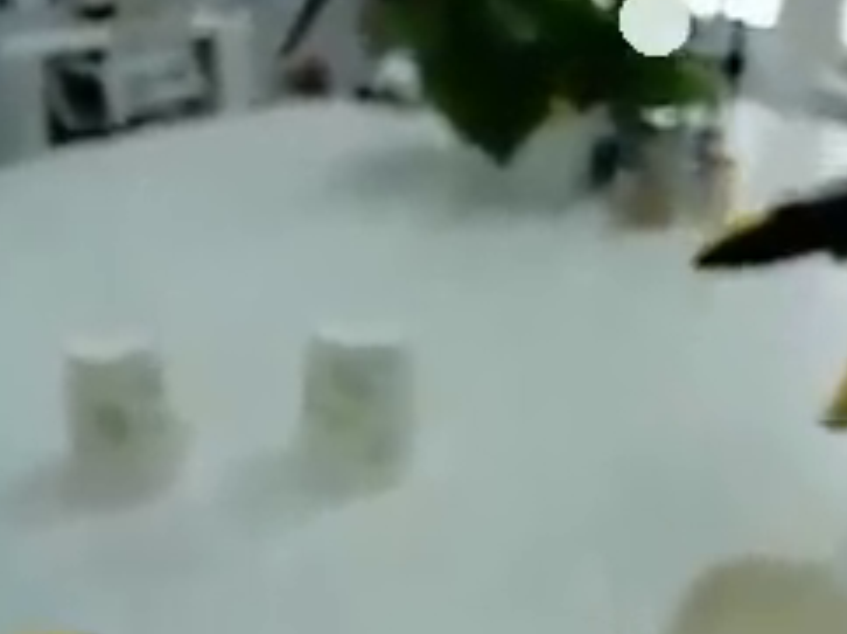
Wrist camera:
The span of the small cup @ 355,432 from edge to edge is 57 mm.
